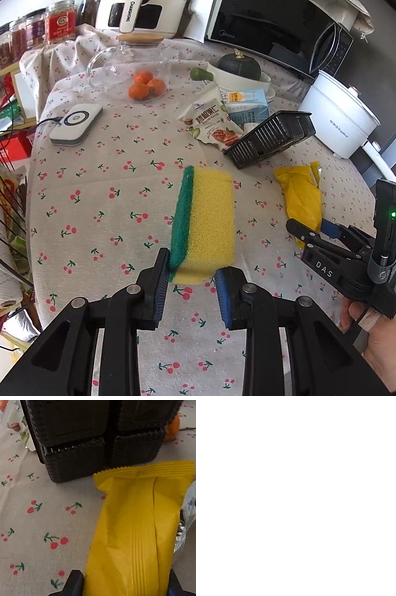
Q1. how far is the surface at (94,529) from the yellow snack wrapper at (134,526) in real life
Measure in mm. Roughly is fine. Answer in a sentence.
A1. The segment joining the yellow snack wrapper at (134,526) and the surface at (94,529) has a length of 45 mm.

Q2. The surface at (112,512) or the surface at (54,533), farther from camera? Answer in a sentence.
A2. Measured from the camera, the farther of the surface at (112,512) and the surface at (54,533) is the surface at (54,533).

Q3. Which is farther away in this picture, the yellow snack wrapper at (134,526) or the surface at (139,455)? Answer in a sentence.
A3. Comparing how far the yellow snack wrapper at (134,526) and the surface at (139,455) are from the camera, the farther is the surface at (139,455).

